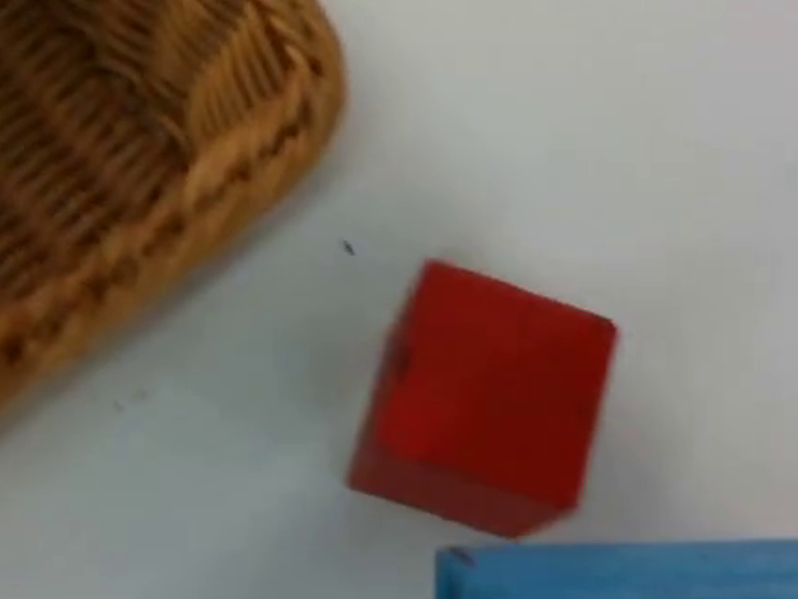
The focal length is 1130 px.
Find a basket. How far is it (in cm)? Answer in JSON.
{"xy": [2, 144], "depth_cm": 31.7}
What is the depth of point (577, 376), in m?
0.27
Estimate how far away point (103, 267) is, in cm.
25.2
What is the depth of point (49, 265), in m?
0.31
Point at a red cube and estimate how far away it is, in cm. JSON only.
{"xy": [478, 430], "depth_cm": 26.6}
